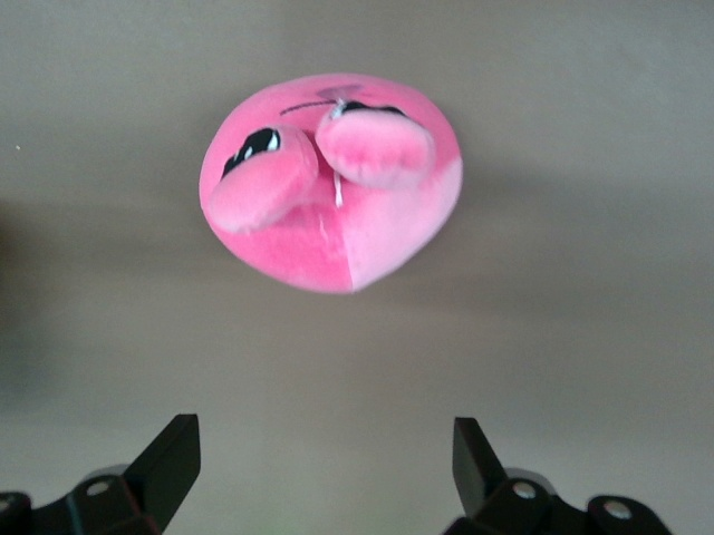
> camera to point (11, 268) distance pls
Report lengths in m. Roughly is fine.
The camera is 0.41 m from point (11, 268).
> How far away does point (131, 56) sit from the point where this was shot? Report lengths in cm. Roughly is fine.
Point (131, 56) sits about 34 cm away.
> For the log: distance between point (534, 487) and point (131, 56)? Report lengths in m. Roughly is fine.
It's about 0.39 m.
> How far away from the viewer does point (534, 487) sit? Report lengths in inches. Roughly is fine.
Roughly 4 in.
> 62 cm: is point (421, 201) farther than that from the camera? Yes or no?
no
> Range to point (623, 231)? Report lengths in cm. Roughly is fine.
The camera is 40 cm from point (623, 231).
